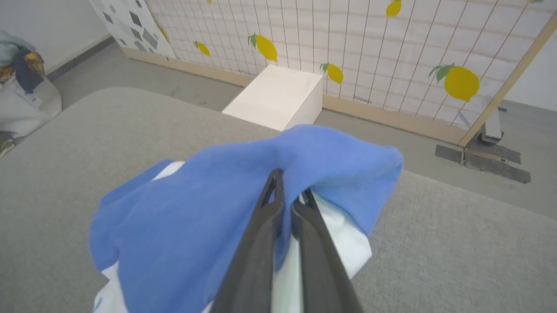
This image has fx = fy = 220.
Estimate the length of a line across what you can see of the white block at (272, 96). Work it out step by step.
Physical size ≈ 28.9 cm
Endpoints: (242, 91), (321, 106)
Size in pixels = √((321 - 242)² + (106 - 91)²) = 80 px
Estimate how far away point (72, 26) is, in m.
1.38
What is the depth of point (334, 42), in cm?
61.9
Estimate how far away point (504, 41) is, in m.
0.42
